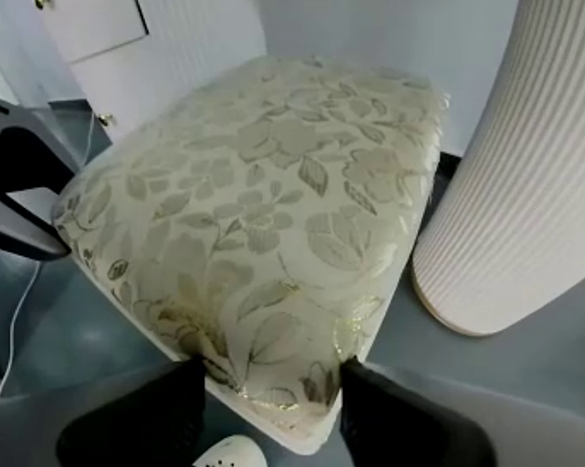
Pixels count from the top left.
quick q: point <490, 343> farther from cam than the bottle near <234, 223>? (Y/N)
no bottle visible
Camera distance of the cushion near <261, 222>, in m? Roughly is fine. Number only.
0.11
